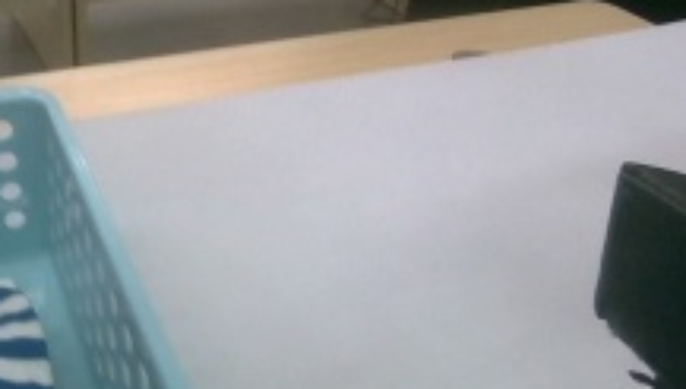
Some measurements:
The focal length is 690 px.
Nearer to camera: the basket wall at pixel column 30, row 134, or pixel column 618, row 14?
Answer:
basket wall at pixel column 30, row 134
Nearer to camera: pixel column 415, row 55, or pixel column 557, row 349?
Answer:
pixel column 557, row 349
Nearer to camera: pixel column 267, row 276, or pixel column 270, row 80?
Answer:
pixel column 267, row 276
Can you estimate how far the basket wall at pixel column 30, row 134 is from pixel column 557, row 349 in centimetres? A rough figure will do.
Answer:
25
